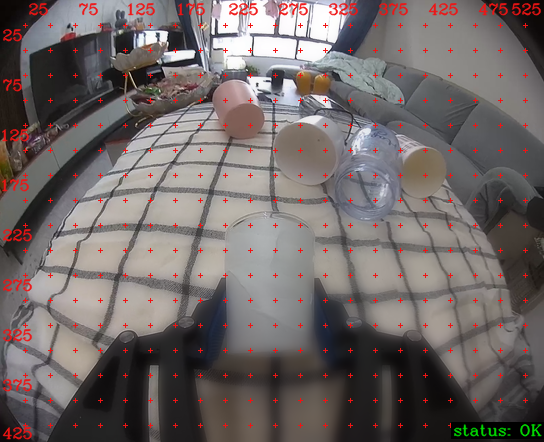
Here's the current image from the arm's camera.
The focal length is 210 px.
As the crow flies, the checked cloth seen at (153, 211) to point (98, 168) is 151.5 cm.
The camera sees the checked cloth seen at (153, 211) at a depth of 17.2 cm.
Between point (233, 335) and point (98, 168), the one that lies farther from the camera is point (98, 168).
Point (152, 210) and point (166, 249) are 5.0 cm apart.
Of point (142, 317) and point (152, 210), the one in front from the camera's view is point (142, 317).
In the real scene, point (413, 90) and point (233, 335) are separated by 223.6 cm, point to point.
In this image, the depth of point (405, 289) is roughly 13.9 cm.
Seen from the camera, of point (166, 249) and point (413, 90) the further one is point (413, 90).
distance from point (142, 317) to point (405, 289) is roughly 19.5 cm
